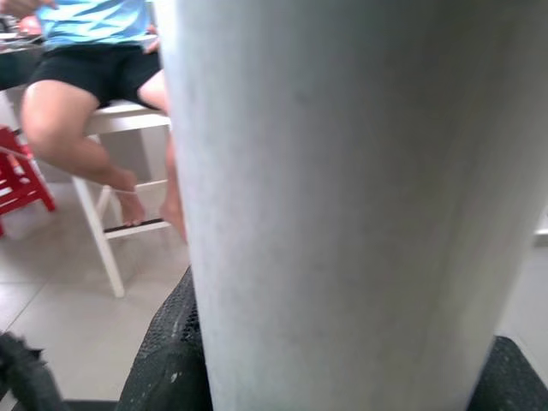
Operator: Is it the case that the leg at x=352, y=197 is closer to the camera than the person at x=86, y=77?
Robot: yes
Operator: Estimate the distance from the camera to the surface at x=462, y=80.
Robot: 42 millimeters
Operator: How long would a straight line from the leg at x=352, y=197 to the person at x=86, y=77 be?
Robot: 1050 millimeters
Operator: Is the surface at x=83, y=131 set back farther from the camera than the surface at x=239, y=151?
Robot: yes
